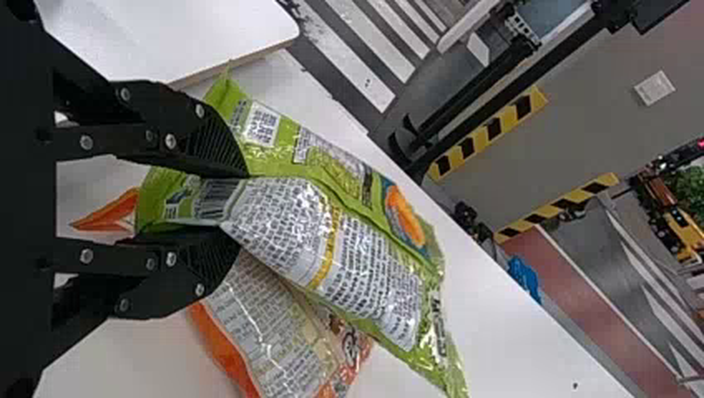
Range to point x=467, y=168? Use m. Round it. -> ~2.2 meters
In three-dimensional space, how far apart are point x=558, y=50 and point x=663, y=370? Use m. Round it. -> ~3.9 meters
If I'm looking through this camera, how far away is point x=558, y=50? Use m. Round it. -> ~1.1 meters
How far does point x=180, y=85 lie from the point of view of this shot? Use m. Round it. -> ~0.3 meters
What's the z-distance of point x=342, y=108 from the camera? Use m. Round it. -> ~2.1 meters
